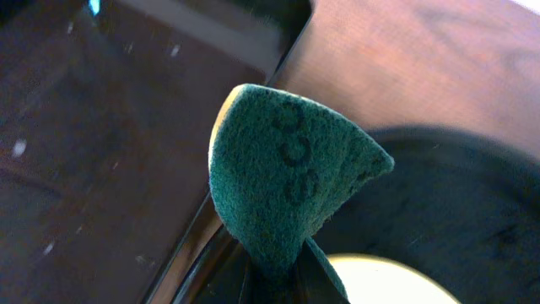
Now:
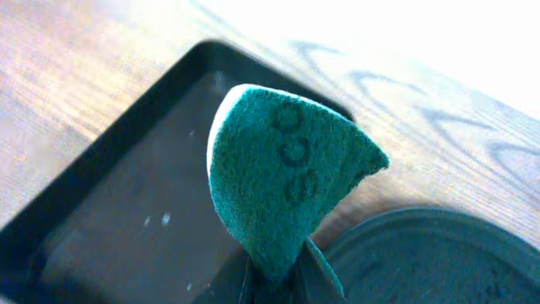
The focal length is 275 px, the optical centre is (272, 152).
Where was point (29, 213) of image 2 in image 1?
out of view
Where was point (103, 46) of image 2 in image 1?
out of view
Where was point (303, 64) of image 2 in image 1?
out of view
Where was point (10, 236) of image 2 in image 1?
out of view
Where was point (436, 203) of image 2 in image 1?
[433, 122]
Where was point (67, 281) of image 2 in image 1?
out of view
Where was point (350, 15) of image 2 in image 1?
out of view
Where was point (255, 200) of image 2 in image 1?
moved
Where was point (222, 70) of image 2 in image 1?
out of view
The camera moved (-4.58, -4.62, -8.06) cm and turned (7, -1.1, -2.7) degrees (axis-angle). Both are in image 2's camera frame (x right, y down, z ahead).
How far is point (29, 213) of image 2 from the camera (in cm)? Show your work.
In image 1: out of view, so can't triangulate
Depth by eye: about 18.9 cm
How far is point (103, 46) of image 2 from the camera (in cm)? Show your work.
In image 1: out of view, so can't triangulate
Depth by eye: about 31.0 cm
